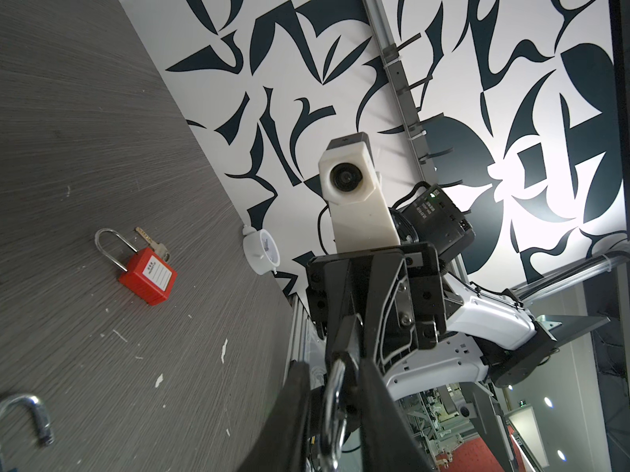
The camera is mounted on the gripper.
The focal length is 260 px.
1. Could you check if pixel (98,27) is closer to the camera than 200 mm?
no
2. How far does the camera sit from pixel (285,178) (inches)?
25.6 in
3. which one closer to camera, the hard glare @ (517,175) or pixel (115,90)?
pixel (115,90)
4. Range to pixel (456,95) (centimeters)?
58.0 cm
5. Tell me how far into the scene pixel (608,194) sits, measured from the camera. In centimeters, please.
64.7 cm
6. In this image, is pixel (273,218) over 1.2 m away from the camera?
no
